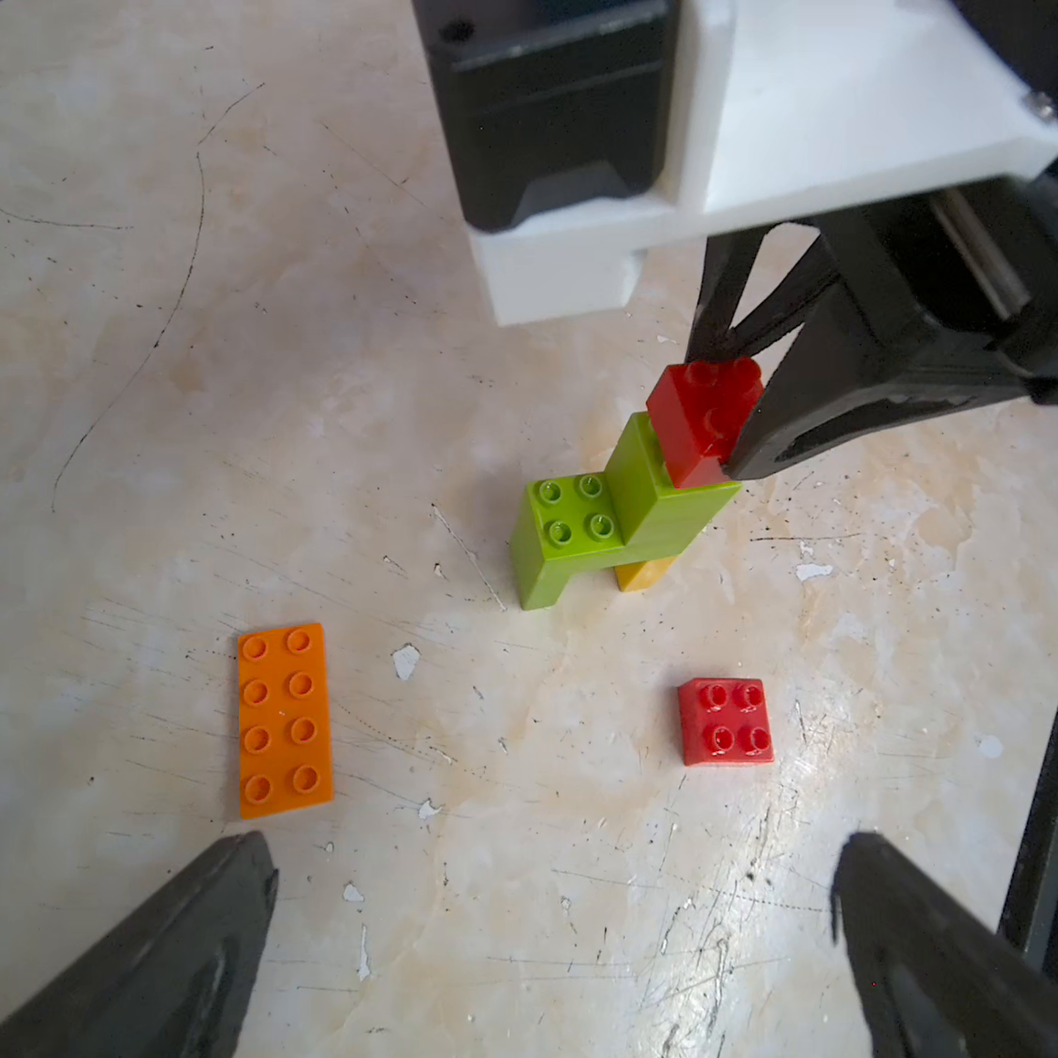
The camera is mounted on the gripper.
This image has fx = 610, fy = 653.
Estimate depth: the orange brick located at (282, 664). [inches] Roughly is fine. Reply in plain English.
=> The camera is 9 in from the orange brick located at (282, 664).
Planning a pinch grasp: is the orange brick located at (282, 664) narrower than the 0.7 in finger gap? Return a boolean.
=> False
